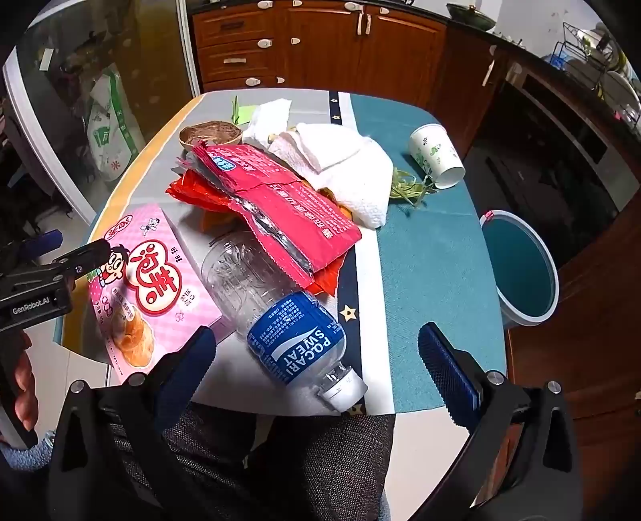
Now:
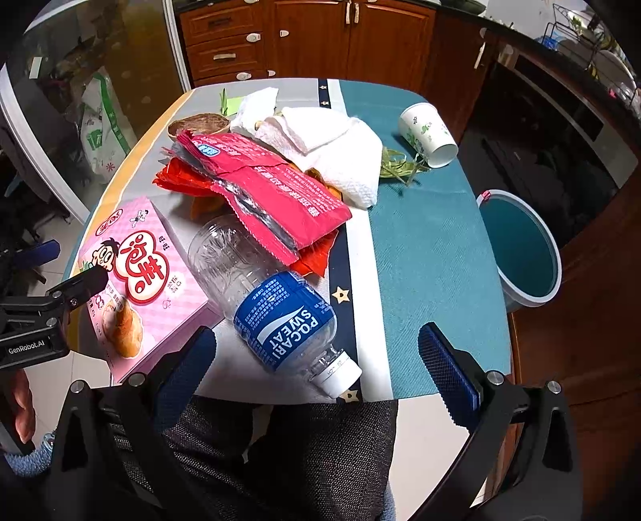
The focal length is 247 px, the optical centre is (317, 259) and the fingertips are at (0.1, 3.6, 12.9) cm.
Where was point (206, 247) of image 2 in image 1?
[221, 263]
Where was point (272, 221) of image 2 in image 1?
[288, 242]
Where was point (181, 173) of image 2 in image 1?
[195, 185]
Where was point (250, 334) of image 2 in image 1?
[264, 351]
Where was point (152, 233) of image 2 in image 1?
[163, 243]
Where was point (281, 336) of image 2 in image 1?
[295, 355]
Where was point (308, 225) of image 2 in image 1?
[323, 247]
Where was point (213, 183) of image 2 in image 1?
[231, 200]
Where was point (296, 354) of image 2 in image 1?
[308, 371]
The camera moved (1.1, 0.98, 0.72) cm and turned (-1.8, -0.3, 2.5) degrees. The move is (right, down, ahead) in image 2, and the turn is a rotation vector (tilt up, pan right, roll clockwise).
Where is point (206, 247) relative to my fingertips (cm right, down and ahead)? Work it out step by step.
Same point in image 1: (221, 263)
Lens distortion: too large to triangulate
Estimated depth ~ 17.7 cm
Right of the camera ~ -8.6 cm
Down from the camera ~ -0.9 cm
Offset = (right, down, depth) - fingertips = (-8.6, -0.9, 17.7) - (0.1, 3.6, 12.9) = (-8.7, -4.5, 4.8) cm
Between the fingers? no
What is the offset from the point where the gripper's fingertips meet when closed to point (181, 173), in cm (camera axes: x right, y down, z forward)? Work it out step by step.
Same point in image 1: (195, 185)
Lens distortion: too large to triangulate
Estimated depth ~ 18.7 cm
Right of the camera ~ -12.2 cm
Down from the camera ~ -7.7 cm
Offset = (right, down, depth) - fingertips = (-12.2, -7.7, 18.7) - (0.1, 3.6, 12.9) = (-12.3, -11.3, 5.8) cm
Between the fingers? no
